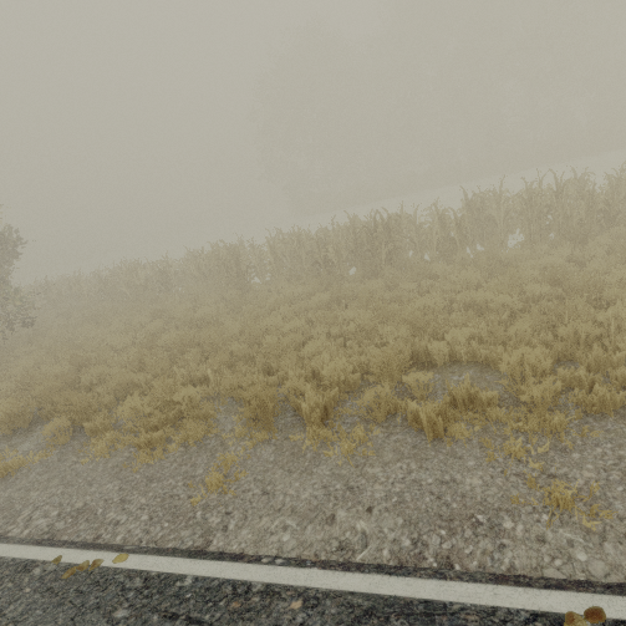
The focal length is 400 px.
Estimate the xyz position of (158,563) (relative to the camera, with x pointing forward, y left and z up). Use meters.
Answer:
(3.69, 1.49, -2.43)

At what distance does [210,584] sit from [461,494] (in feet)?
8.05

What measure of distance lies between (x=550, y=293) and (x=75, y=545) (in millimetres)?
8345

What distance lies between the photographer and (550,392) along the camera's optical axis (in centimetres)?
428

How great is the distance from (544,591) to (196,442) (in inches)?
186

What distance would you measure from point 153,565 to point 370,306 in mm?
6743

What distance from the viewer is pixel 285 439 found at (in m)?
5.36

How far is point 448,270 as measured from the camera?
983cm

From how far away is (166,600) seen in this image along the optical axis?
128 inches

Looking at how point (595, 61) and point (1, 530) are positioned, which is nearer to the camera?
point (1, 530)

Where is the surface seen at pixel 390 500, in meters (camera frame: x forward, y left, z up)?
(3.88, -0.79, -1.92)

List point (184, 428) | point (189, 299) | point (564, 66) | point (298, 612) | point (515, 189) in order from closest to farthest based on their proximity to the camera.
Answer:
point (298, 612), point (184, 428), point (189, 299), point (515, 189), point (564, 66)

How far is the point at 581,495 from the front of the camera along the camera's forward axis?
330 centimetres

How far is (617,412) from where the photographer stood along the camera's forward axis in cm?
423

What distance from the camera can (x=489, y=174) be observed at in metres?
31.6

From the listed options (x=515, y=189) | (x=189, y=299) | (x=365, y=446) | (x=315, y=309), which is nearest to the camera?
(x=365, y=446)

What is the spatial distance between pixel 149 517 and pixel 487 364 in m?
5.16

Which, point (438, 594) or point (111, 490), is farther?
point (111, 490)

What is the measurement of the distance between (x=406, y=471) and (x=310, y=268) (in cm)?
963

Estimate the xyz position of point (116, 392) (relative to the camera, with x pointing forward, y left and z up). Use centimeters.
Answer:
(828, 409, -169)

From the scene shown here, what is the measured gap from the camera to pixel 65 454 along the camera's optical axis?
6568 millimetres

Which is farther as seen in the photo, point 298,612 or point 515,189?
point 515,189
